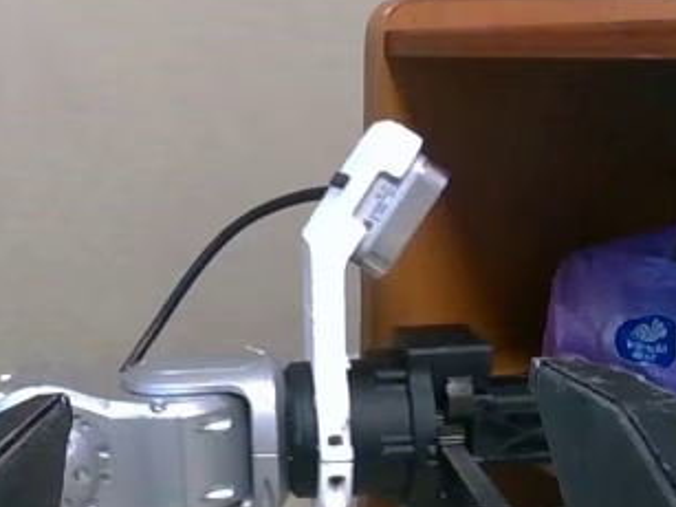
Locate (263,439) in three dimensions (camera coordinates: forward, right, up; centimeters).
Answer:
(29.3, -2.6, -6.5)

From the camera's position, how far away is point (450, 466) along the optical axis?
297mm

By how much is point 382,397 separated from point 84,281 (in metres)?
0.52

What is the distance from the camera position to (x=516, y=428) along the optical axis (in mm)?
320

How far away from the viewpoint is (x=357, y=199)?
30.8 centimetres

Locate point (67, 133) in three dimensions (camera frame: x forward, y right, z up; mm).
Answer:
(733, -236, 105)

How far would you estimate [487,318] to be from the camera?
1.453ft

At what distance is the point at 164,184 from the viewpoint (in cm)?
77.9

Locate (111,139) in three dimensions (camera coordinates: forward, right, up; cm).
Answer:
(75.1, -20.1, 10.1)

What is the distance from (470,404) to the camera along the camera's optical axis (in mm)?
313

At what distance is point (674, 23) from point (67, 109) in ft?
1.84

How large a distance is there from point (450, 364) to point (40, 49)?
0.53m

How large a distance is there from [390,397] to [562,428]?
0.671ft

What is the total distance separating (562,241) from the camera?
1.505ft

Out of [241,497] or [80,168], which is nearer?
[241,497]

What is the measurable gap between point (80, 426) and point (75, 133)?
0.51 m

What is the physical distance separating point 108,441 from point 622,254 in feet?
0.76

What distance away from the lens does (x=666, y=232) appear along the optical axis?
40.2cm

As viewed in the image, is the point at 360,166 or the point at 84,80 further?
the point at 84,80

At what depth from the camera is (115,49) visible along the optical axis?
737 millimetres
